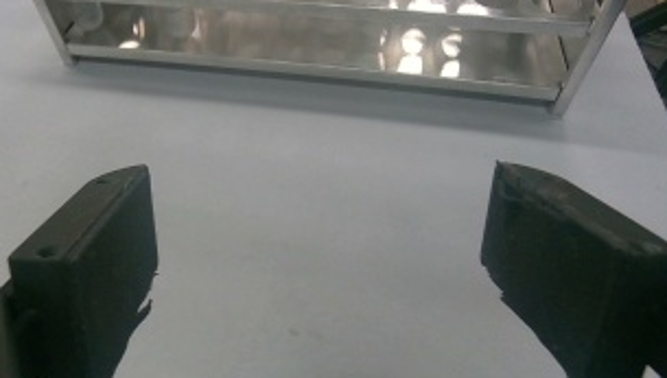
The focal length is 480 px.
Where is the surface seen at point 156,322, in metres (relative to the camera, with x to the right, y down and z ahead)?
(-0.058, 0.043, 0.149)

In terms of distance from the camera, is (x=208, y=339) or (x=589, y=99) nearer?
(x=208, y=339)

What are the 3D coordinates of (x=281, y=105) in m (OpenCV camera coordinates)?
(-0.024, -0.038, 0.218)

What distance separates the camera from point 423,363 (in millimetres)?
146

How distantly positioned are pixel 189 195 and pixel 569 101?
0.541 feet

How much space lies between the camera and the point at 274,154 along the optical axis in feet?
0.65

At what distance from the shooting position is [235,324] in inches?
5.90

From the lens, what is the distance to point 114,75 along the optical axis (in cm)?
22.9

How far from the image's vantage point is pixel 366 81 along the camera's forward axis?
9.02 inches

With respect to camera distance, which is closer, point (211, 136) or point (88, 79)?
point (211, 136)

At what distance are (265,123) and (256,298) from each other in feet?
0.28

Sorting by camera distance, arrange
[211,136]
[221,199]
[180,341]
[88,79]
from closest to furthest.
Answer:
[180,341], [221,199], [211,136], [88,79]

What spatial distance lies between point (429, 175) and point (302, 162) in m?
0.05

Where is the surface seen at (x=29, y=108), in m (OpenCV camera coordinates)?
(-0.144, -0.038, 0.211)

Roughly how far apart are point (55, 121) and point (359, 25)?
14.8 cm

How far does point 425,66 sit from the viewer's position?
0.703 feet

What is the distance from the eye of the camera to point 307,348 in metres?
0.15

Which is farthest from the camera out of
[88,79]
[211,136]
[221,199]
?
[88,79]

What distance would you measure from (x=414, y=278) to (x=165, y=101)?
139 millimetres

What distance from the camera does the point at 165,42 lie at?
8.72 inches

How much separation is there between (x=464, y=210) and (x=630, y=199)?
63 mm

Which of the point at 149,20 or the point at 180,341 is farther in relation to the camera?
the point at 149,20

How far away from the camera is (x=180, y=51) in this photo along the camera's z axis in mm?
220
